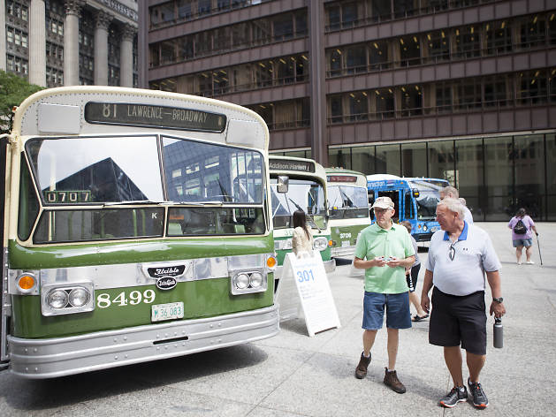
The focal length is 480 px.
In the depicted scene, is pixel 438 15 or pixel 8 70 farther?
pixel 8 70

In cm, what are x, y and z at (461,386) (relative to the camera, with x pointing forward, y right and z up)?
(440, 168, -163)

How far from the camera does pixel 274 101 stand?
128 ft

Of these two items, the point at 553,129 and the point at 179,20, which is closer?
the point at 553,129

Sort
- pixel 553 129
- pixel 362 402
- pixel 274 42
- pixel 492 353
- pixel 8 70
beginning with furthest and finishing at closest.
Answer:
pixel 8 70, pixel 274 42, pixel 553 129, pixel 492 353, pixel 362 402

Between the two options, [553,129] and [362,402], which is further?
[553,129]

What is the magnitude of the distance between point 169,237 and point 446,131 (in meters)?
32.6

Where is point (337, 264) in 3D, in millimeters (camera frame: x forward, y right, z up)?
(15490, 1907, -1807)

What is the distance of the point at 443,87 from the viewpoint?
34.3 metres

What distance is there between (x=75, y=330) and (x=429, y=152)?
111ft

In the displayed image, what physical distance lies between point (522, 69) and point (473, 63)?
318cm

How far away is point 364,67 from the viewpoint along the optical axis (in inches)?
1432

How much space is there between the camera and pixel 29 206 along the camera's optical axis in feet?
14.6

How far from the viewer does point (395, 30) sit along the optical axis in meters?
35.2

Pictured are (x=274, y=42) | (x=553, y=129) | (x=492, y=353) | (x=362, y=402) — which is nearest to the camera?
(x=362, y=402)

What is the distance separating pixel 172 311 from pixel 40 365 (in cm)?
124

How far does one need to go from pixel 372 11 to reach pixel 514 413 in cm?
3641

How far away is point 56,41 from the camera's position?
65.8 m

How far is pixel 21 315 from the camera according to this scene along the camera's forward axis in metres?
4.25

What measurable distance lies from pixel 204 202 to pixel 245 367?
195 centimetres

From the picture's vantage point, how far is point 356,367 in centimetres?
530

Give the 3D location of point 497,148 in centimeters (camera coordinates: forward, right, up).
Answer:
(3377, 1539, 419)

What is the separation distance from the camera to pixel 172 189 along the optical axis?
4.98 meters
